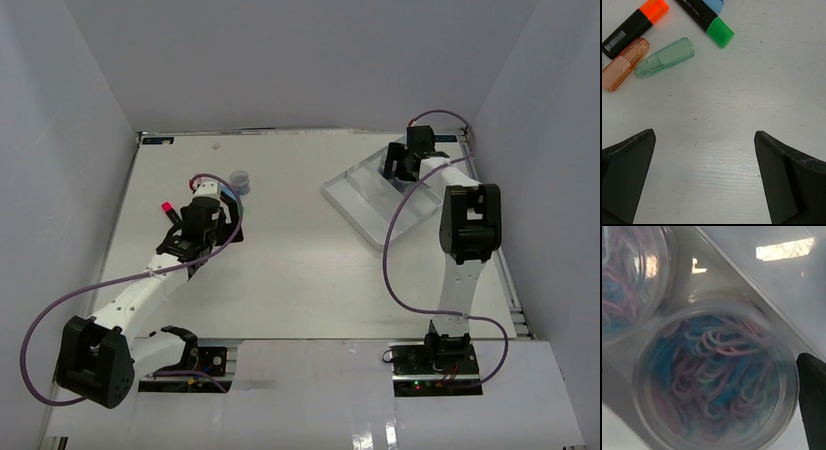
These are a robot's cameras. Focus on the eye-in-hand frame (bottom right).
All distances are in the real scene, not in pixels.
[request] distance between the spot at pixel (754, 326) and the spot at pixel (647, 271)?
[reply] Looks like 4.2cm.
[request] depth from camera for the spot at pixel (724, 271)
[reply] I'd estimate 17.5cm.
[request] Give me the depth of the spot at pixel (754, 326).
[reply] Depth: 12.8cm.
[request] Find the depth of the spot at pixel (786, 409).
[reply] Maybe 13.7cm.
